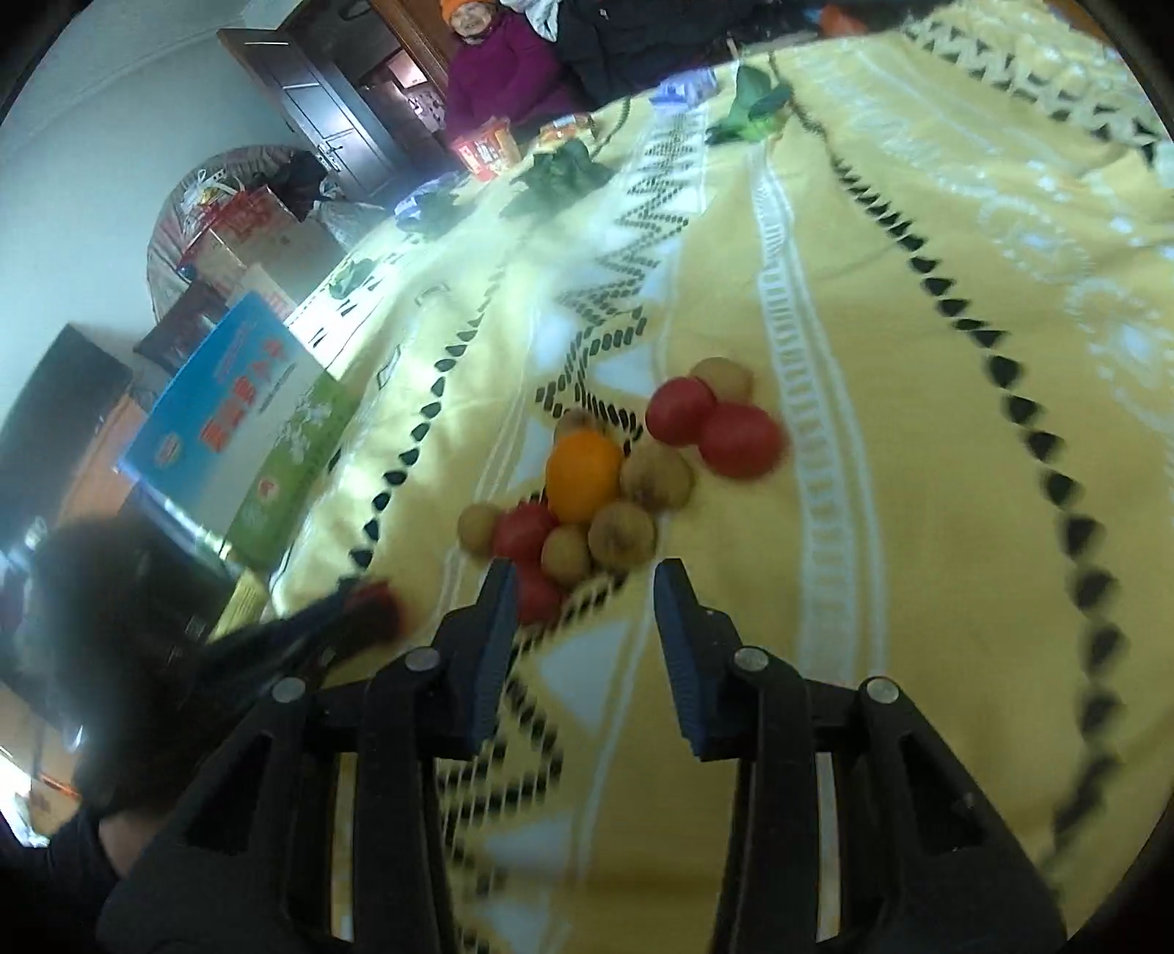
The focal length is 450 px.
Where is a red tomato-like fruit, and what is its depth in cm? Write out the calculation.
Location: (682, 405)
Edges: (662, 442), (695, 378)
Span in the image = √((695 - 662)² + (442 - 378)²) = 72 px
Physical span ≈ 2.8 cm
Distance = focal length × physical span / span in the image = 450 × 2.8 / 72 = 17.5 cm
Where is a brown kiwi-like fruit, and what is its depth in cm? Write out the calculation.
Location: (621, 538)
Edges: (622, 500), (622, 570)
Span in the image = 570 - 500 = 70 px
Physical span ≈ 2.5 cm
Distance = focal length × physical span / span in the image = 450 × 2.5 / 70 = 16.1 cm
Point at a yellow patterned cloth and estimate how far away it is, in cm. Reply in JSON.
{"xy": [939, 269], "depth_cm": 15.3}
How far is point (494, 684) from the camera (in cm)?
8.0
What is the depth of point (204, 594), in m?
0.212
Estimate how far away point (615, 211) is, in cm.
36.2
